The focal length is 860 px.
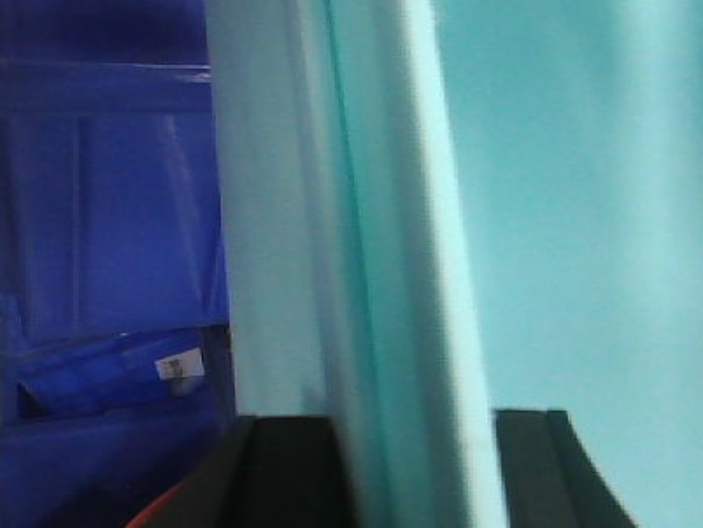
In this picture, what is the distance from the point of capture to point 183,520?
8.7 cm

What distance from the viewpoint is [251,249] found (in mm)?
180

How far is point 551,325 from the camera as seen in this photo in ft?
0.695

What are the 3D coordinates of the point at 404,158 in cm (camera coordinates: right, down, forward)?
(0.6, -1.3, 10.2)

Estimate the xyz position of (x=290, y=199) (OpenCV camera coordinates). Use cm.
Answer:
(-0.9, -1.0, 13.4)

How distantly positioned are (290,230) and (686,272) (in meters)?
0.132

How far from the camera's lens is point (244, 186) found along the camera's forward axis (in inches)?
7.32

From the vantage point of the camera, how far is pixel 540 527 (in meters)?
0.085

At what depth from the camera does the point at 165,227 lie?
44.7cm

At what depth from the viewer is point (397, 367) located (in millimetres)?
100

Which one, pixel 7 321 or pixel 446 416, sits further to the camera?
pixel 7 321

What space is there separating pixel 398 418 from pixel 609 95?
0.154 meters

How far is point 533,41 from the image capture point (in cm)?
22.1

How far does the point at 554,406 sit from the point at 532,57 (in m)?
0.088

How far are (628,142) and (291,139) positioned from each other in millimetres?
127

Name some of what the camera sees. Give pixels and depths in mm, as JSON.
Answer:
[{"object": "pale light-blue bin", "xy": [688, 186], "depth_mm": 229}]

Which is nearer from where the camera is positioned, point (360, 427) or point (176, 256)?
point (360, 427)

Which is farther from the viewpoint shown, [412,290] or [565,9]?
[565,9]
